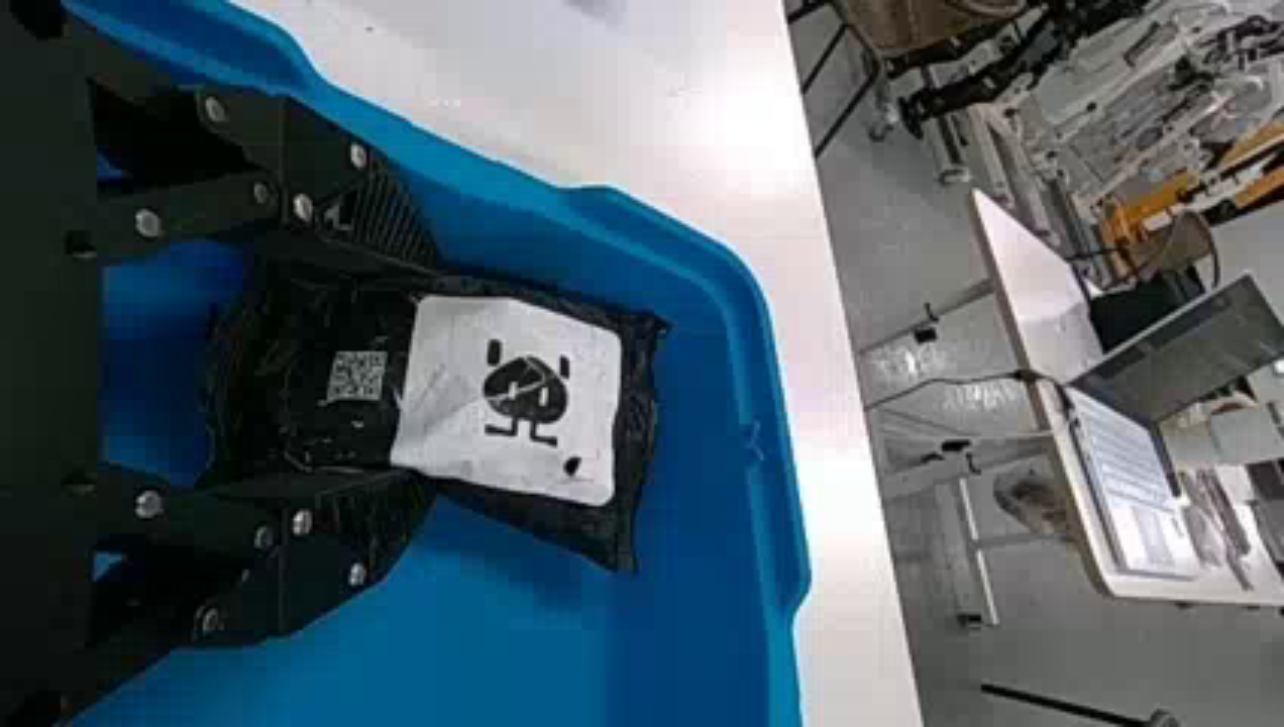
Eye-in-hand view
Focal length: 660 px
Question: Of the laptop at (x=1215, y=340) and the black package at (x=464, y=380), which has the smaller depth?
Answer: The black package

